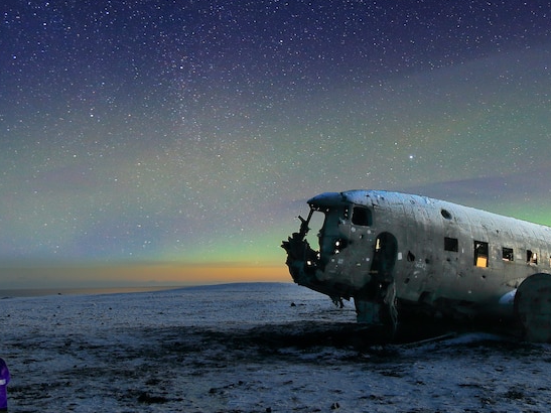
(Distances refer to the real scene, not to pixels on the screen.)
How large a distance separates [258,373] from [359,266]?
5.00 meters

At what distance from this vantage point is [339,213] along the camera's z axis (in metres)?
18.0

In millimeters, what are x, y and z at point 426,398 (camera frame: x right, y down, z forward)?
(3702, 4677, 12041)

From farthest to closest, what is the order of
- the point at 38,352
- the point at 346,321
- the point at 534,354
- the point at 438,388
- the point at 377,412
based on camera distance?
the point at 346,321 → the point at 38,352 → the point at 534,354 → the point at 438,388 → the point at 377,412

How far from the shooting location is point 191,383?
1434 cm

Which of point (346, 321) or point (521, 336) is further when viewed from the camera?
point (346, 321)

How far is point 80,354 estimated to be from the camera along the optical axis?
64.5ft

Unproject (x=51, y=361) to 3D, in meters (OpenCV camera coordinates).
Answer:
(-7.20, 5.10, 18.30)

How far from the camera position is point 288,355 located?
18416mm

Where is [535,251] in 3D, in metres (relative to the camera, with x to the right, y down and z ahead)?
(11.99, 2.13, 21.83)

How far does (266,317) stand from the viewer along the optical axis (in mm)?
33948

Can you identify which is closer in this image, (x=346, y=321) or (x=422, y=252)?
(x=422, y=252)

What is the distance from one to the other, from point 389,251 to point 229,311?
23717 millimetres

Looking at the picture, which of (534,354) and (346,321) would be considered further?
(346,321)

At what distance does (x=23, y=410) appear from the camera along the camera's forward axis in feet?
39.6

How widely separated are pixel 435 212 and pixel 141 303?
38.0 meters

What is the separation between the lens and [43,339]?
932 inches

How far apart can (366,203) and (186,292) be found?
62.9 meters

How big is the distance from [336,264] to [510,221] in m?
9.70

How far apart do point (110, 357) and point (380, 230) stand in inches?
409

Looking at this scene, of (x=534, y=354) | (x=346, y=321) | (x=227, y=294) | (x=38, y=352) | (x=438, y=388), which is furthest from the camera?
(x=227, y=294)

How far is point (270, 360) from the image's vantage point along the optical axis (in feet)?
57.5

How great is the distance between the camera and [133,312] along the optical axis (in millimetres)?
39776
